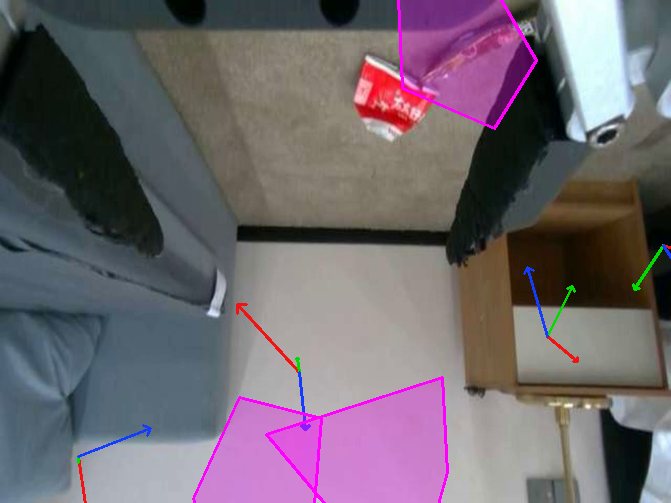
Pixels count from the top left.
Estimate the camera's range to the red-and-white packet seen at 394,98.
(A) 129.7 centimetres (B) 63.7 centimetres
B
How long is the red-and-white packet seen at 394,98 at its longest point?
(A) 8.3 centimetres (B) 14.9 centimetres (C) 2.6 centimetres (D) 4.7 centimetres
B
